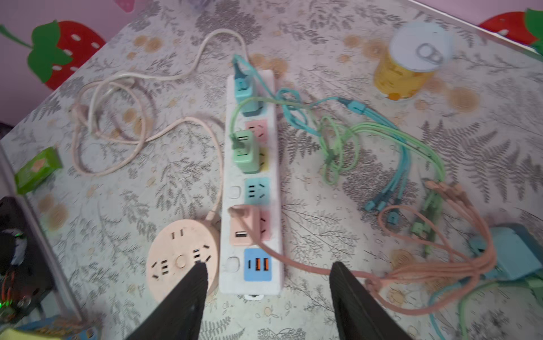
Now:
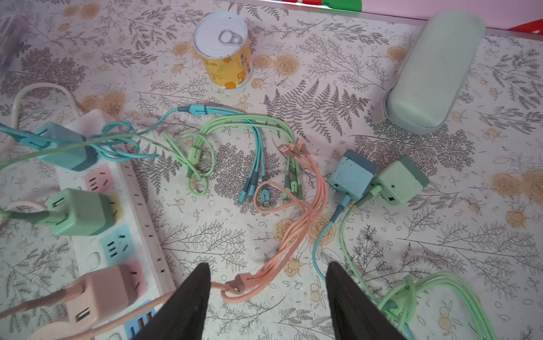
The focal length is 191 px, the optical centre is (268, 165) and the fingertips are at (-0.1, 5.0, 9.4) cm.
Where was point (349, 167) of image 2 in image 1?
[513, 242]
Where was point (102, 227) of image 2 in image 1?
[254, 171]
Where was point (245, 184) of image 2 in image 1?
[376, 196]
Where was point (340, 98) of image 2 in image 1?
[518, 162]
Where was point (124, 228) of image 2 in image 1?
[265, 180]
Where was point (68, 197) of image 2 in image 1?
[251, 138]
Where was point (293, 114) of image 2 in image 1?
[451, 153]
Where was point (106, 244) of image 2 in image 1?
[248, 184]
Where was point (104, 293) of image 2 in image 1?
[255, 226]
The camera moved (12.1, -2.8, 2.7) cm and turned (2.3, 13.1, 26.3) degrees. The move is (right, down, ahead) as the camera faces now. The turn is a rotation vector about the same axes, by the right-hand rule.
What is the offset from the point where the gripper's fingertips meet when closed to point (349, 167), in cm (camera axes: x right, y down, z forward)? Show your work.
In image 1: (513, 242)
Lens distortion: small
Corrected for the turn = (513, 242) rotated by (-2.3, -13.1, -26.3) degrees = (431, 149)
Shift in x = 431 − 349 = 82 px
Pixels from centre = 431 − 268 = 163 px
Depth = (focal length × move right − pixels from centre × move ahead) ÷ shift = (191 × 12.1 − 163 × 2.7) ÷ 82 = (2311.1 − 440.1) ÷ 82 = 1871 ÷ 82 = 22.8 cm
Right of the camera = (x − centre x) × depth ÷ focal length = (349 − 268) × 22.8 ÷ 191 = 9.7 cm
Down from the camera = (y − centre y) × depth ÷ focal length = (167 − 165) × 22.8 ÷ 191 = 0.2 cm
From the fingertips = (right, down, depth) − fingertips = (9.7, 0.2, 22.8) − (-0.1, 5.0, 9.4) = (9.8, -4.8, 13.4) cm
Between the fingers? no
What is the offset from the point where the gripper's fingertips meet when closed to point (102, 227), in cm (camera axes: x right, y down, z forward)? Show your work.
In image 1: (254, 171)
Lens distortion: small
Corrected for the turn = (254, 171) rotated by (-2.3, -13.1, -26.3) degrees = (216, 195)
Shift in x = 216 − 102 = 114 px
Pixels from centre = 216 − 268 = -52 px
Depth = (focal length × move right − pixels from centre × move ahead) ÷ shift = (191 × 12.1 − (-52) × 2.7) ÷ 114 = (2311.1 − (-140.4)) ÷ 114 = 2451.5 ÷ 114 = 21.5 cm
Right of the camera ≈ -18.7 cm
Down from the camera ≈ 6.6 cm
From the fingertips = (right, down, depth) − fingertips = (-18.7, 6.6, 21.5) − (-0.1, 5.0, 9.4) = (-18.6, 1.6, 12.1) cm
Between the fingers? no
